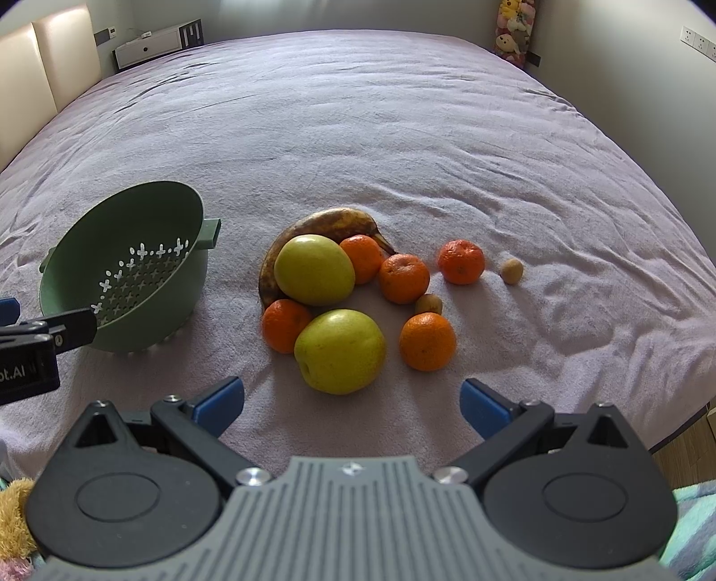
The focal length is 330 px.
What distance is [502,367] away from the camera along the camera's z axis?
0.929 ft

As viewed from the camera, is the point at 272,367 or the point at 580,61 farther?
the point at 580,61

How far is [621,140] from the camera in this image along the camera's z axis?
1.198 metres

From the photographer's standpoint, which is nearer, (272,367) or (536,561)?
(536,561)

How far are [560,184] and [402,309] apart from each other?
1.254 ft

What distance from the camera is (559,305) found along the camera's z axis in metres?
0.317

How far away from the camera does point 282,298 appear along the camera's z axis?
0.309m

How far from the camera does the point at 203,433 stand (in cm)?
7.3

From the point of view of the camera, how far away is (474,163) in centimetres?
46.2

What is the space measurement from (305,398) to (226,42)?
1725 mm

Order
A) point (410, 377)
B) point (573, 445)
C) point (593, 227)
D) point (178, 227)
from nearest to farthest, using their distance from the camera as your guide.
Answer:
1. point (573, 445)
2. point (410, 377)
3. point (178, 227)
4. point (593, 227)

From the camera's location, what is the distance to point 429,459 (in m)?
0.237

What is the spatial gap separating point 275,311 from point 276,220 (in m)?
0.157

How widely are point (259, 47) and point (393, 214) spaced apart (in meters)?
1.176

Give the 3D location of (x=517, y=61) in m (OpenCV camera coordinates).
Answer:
(1.174, -1.724, 1.733)

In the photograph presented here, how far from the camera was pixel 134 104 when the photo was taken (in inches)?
28.60

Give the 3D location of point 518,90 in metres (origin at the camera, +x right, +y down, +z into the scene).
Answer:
(0.493, -0.629, 0.765)

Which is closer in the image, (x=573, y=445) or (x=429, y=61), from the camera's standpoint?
(x=573, y=445)

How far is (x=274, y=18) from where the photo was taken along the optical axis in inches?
61.93

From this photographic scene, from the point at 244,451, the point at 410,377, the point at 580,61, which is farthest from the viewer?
the point at 580,61

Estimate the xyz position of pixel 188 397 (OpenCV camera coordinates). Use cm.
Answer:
(-14.5, 8.4, 26.0)

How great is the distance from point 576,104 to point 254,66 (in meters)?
1.865

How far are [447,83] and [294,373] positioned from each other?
2.675ft
